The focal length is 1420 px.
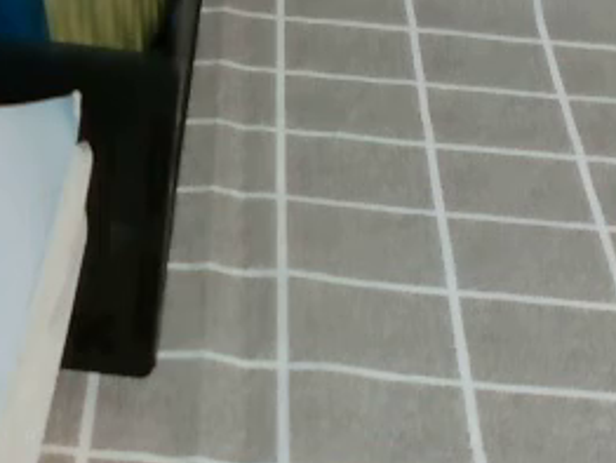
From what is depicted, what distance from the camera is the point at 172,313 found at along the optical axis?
1.252ft

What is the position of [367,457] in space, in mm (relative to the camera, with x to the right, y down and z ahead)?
(15, 55, 347)

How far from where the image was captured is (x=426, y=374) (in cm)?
37.6

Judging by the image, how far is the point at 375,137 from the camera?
0.471 meters

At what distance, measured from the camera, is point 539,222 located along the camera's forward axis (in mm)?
444

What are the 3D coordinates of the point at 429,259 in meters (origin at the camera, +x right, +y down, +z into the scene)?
(0.035, 0.008, 0.419)

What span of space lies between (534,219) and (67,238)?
0.206 meters

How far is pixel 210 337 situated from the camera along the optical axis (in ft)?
1.233

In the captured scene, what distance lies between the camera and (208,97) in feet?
1.572

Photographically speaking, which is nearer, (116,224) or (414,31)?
(116,224)

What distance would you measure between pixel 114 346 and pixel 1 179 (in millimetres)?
85

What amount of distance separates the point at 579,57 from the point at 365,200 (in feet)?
0.437

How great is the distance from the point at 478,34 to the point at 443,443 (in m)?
0.224

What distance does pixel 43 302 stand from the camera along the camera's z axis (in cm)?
25.6

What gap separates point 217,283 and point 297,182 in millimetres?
61

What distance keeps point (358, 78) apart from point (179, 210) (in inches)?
4.21

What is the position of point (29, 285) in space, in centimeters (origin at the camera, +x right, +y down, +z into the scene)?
(-5.1, 1.0, 25.7)

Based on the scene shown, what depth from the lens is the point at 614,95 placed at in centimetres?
51.5

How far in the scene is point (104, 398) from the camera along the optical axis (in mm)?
350
